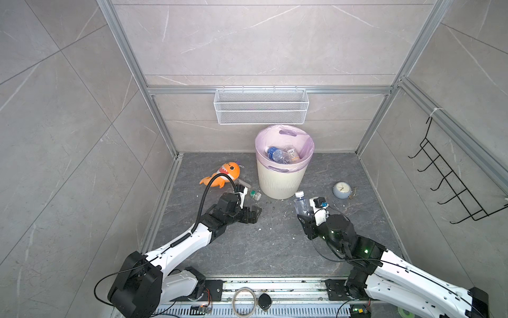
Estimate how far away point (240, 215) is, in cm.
73.3
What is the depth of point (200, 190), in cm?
105.1
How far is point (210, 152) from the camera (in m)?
1.249
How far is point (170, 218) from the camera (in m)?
0.969
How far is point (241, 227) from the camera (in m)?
0.922
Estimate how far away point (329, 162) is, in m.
1.186
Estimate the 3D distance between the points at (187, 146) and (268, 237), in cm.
76.2
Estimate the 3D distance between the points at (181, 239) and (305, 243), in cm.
57.4
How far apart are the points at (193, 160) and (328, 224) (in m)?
0.902
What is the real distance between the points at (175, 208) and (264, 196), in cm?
46.2
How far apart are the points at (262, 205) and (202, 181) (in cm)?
35.9
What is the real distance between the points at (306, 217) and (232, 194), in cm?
27.4
